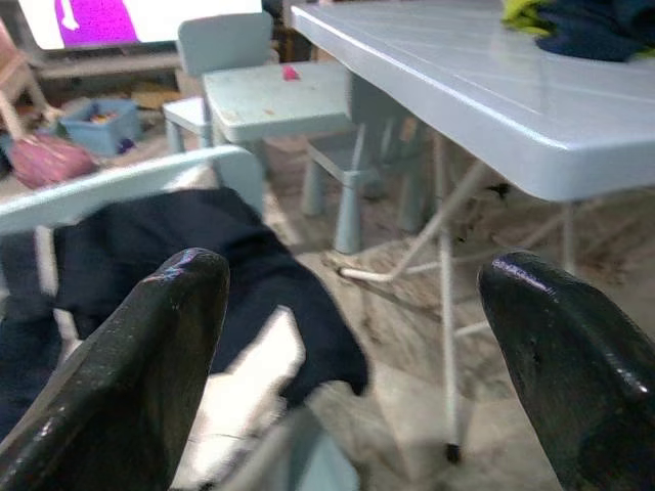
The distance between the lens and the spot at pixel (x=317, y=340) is 0.358 m.
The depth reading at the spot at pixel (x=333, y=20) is 0.723 m.
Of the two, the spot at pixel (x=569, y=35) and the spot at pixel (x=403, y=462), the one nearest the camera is the spot at pixel (x=569, y=35).
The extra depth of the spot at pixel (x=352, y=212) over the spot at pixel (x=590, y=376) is 1.219 m.
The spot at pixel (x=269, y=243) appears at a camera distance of 0.419 m.
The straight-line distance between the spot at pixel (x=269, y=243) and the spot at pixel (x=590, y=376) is 0.370 m.
